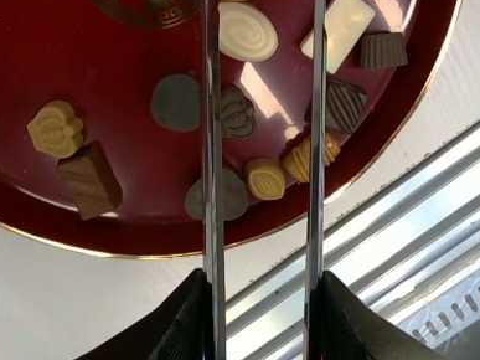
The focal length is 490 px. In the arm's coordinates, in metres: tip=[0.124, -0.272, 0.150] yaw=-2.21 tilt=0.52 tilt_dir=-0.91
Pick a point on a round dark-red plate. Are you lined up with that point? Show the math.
Round dark-red plate: pixel (0, 16)
Where the gripper would land: (229, 176)
Gap right in the image ≈ -0.106 m
Gap up in the image ≈ 0.078 m
Image right, in the arm's axes = (cos(yaw), sin(yaw)) = (cos(-2.21), sin(-2.21)) = (-0.597, -0.803)
Image up, in the arm's axes = (-sin(yaw), cos(yaw)) = (0.803, -0.597)
Move = gap right × image right + gap up × image up = -0.106 × (-0.597, -0.803) + 0.078 × (0.803, -0.597) = (0.126, 0.039) m
Target = tip + move = (0.124, -0.272) + (0.126, 0.039) = (0.250, -0.233) m
Length of the move = √(0.126² + 0.039²) = 0.132 m
Lined up (within 0.02 m)? 0.132 ≥ 0.02, so no
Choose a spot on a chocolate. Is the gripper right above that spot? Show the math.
Chocolate: pixel (88, 175)
Where the gripper would land: (229, 176)
Gap right in the image ≈ -0.072 m
Gap up in the image ≈ 0.004 m
Image right, in the arm's axes = (cos(yaw), sin(yaw)) = (cos(-2.21), sin(-2.21)) = (-0.597, -0.803)
Image up, in the arm's axes = (-sin(yaw), cos(yaw)) = (0.803, -0.597)
Move = gap right × image right + gap up × image up = -0.072 × (-0.597, -0.803) + 0.004 × (0.803, -0.597) = (0.046, 0.055) m
Target = tip + move = (0.124, -0.272) + (0.046, 0.055) = (0.170, -0.217) m
Length of the move = √(0.046² + 0.055²) = 0.072 m
Lined up (within 0.02 m)? 0.072 ≥ 0.02, so no
